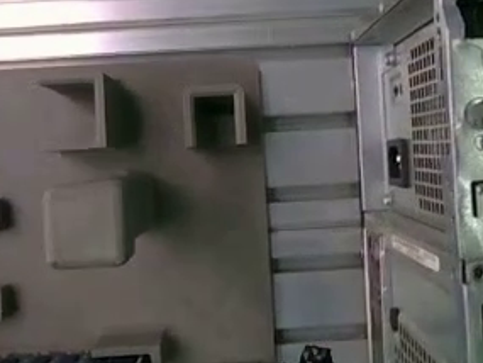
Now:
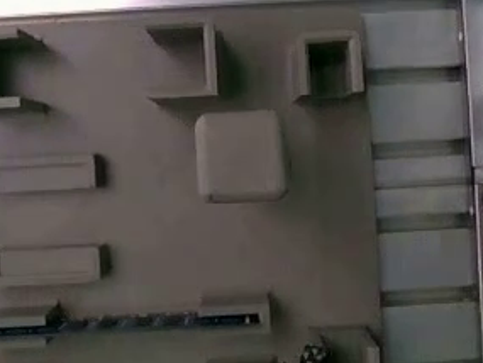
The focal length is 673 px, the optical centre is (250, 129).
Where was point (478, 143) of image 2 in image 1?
[368, 188]
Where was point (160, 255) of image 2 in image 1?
[62, 295]
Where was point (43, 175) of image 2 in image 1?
out of view
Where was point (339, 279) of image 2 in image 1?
[234, 318]
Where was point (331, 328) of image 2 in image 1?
out of view
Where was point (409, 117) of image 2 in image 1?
[304, 162]
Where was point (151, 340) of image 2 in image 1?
out of view
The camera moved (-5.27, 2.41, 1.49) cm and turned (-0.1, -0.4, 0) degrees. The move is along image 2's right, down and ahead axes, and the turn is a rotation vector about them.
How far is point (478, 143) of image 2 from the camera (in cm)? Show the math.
Same point in image 1: (368, 188)
Lens distortion: small
Without the rotation = (368, 188) rotated by (0.1, 0.4, 0) degrees = (373, 187)
Disparity in x = 373 - 478 = -105 px
Pixels from centre = 373 - 250 = 123 px
Depth = (focal length * move right - pixels from centre * move ahead) / disparity = (673 * (-5.27) - 123 * 1.49) / (-105) = (-3546.71 - 183.27) / (-105) = -3729.98 / (-105) = 35.5 cm
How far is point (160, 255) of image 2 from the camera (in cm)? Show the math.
Same point in image 1: (62, 295)
Lens distortion: small
Without the rotation = (62, 295) rotated by (0.1, 0.4, 0) degrees = (67, 293)
Disparity in x = 67 - 160 = -93 px
Pixels from centre = 67 - 250 = -183 px
Depth = (focal length * move right - pixels from centre * move ahead) / disparity = (673 * (-5.27) - (-183) * 1.49) / (-93) = (-3546.71 - (-272.67)) / (-93) = -3274.04 / (-93) = 35.2 cm
